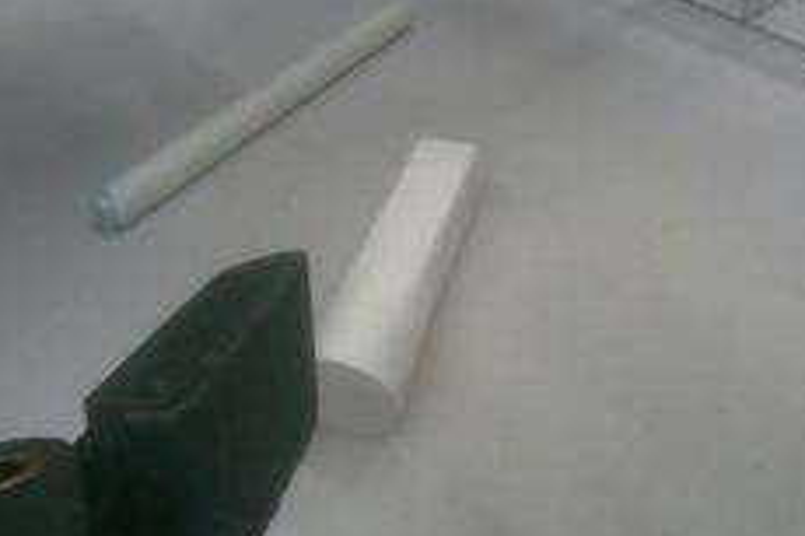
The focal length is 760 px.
### Checking: how far is the long thin white rod from my camera right now? I need it in centimeters. Number only.
26

### width of the short thick white cylinder? I need it in centimeters. Number only.
2

### What's the camera's distance to the short thick white cylinder? I need it in centimeters. Number only.
18

